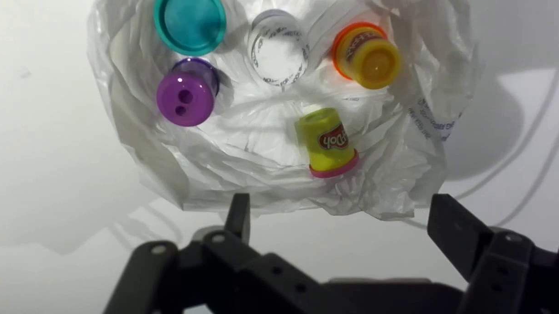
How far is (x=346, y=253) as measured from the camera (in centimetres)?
45.7

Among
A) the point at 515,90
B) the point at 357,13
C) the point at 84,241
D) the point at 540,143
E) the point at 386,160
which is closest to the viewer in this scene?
the point at 357,13

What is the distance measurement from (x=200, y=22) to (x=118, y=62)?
0.210ft

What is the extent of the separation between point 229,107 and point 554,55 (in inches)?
12.77

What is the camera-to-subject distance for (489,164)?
0.397m

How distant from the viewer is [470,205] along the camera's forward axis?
1.404ft

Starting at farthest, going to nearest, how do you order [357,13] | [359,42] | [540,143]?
[540,143], [357,13], [359,42]

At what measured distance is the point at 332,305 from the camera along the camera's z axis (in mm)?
76

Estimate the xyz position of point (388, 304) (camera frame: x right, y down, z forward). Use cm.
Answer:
(2.8, 3.8, 8.7)

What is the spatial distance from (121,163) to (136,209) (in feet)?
0.211

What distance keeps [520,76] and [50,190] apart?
51.3 centimetres

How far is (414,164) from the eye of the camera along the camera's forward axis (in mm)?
315

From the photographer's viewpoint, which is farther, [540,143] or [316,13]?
[540,143]

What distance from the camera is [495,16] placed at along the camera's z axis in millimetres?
310

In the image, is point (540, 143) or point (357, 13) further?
point (540, 143)

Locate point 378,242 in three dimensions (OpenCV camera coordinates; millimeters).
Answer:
(134, 115, 452)

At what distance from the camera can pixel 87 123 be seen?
33.4 cm

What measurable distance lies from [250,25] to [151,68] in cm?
9.3

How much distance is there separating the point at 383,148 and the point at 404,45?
0.095 m

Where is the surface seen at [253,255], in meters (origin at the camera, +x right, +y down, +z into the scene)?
(-0.008, 0.030, 0.100)

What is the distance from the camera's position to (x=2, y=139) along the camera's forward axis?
33.6cm

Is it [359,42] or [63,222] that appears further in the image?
[63,222]

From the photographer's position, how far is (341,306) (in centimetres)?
7.5
